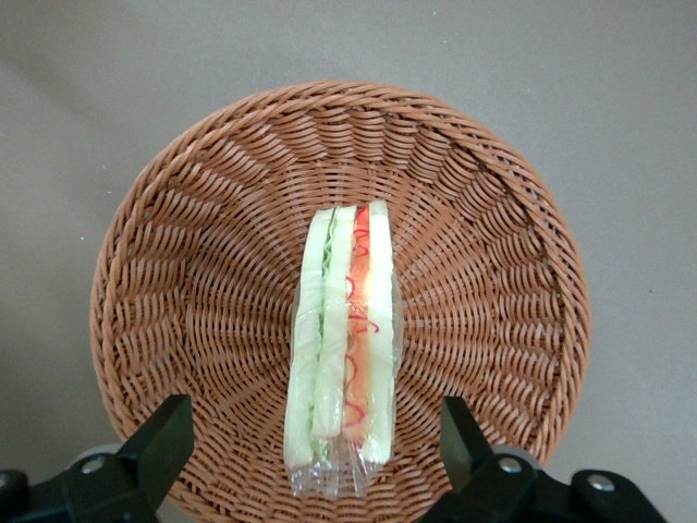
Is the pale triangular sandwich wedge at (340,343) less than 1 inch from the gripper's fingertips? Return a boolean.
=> false
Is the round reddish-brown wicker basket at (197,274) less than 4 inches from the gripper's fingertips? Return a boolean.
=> false
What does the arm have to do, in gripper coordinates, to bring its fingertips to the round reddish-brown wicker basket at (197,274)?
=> 3.6 inches left, 1.0 inches up, 5.2 inches forward
